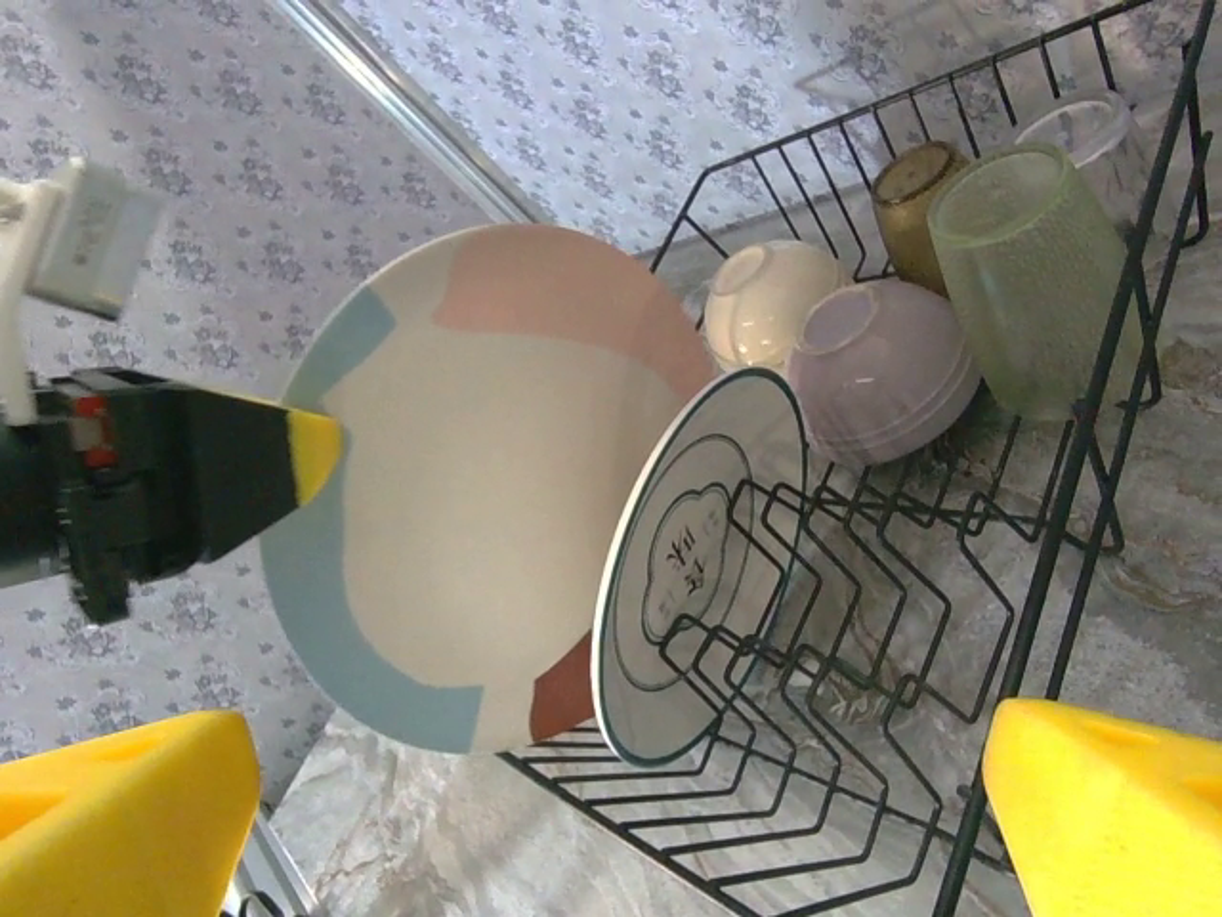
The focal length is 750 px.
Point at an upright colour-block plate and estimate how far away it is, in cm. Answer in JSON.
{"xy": [478, 478], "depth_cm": 33.6}
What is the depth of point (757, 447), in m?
0.398
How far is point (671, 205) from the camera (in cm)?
81.7
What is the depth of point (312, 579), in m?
0.302
